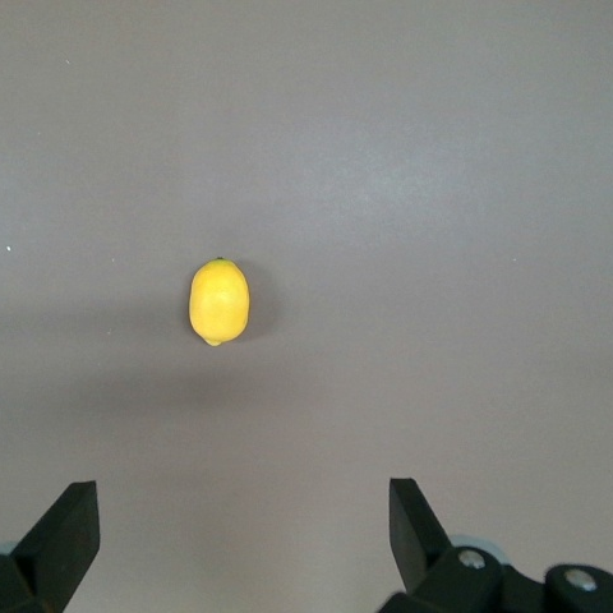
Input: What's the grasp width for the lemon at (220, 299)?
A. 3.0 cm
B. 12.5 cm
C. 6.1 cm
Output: C. 6.1 cm
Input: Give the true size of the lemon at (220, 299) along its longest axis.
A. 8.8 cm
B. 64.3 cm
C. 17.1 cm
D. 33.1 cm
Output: A. 8.8 cm
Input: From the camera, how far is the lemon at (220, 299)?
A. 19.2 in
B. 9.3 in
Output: A. 19.2 in
